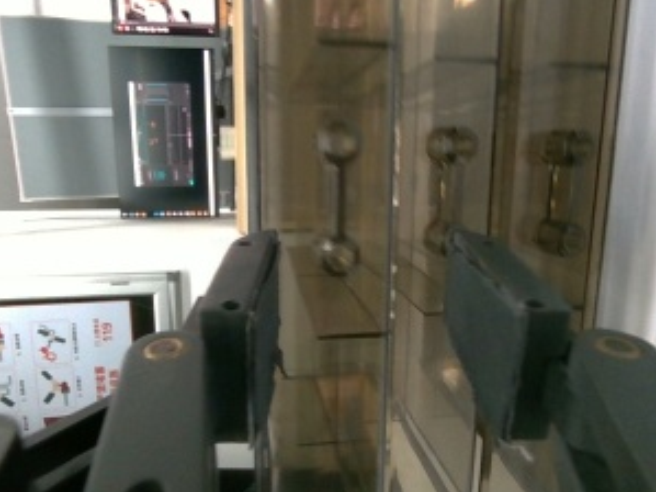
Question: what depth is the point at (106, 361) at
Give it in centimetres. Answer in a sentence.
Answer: The point at (106, 361) sits 137.6 cm from the camera.

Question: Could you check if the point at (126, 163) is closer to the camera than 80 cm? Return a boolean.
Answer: false

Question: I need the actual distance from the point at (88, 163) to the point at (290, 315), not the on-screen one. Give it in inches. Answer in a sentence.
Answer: The point at (88, 163) and the point at (290, 315) sit about 77.2 in from each other.

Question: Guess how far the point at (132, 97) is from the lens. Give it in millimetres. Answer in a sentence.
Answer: From where the picture was taken, the point at (132, 97) is about 1628 mm away.

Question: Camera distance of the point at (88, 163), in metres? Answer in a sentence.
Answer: From the viewpoint of this photo, the point at (88, 163) is 1.813 m away.

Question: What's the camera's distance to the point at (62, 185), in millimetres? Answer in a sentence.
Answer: The point at (62, 185) appears at a camera distance of 1828 mm.

